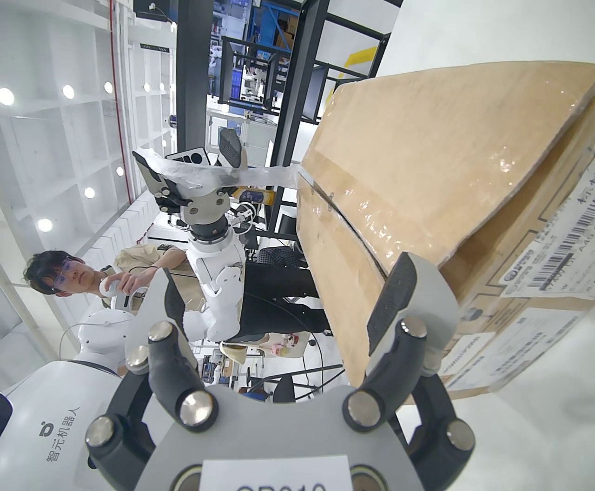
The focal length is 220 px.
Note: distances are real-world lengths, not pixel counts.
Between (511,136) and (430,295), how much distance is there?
87mm

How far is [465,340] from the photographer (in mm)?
144

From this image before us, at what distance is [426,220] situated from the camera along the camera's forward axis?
0.430 feet

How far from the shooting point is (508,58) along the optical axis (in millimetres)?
231

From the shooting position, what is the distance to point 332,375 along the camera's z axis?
1525mm

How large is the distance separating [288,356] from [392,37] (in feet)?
4.853

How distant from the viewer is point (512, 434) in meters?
0.198

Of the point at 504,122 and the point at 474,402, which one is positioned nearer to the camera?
the point at 504,122

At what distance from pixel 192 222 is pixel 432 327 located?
31.9cm

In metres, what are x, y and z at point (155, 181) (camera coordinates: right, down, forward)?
(-0.162, -0.072, 0.264)

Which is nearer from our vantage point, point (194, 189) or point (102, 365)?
point (194, 189)

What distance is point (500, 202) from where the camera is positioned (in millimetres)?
95

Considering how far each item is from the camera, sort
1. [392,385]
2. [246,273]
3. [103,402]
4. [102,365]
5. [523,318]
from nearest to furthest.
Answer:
[392,385] < [523,318] < [103,402] < [102,365] < [246,273]

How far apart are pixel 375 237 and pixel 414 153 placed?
2.56 inches

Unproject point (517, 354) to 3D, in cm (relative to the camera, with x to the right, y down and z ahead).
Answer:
(19.2, 9.4, 17.5)

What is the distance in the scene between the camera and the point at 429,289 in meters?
0.081

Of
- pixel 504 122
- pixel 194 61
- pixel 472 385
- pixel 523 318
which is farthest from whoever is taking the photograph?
pixel 194 61

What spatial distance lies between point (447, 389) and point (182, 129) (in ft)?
2.537

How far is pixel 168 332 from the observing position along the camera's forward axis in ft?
0.247

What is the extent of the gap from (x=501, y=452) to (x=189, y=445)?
332 mm

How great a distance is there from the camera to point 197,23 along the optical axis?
0.568 metres

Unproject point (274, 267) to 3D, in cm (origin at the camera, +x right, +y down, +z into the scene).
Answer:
(-8.6, 12.2, 109.0)
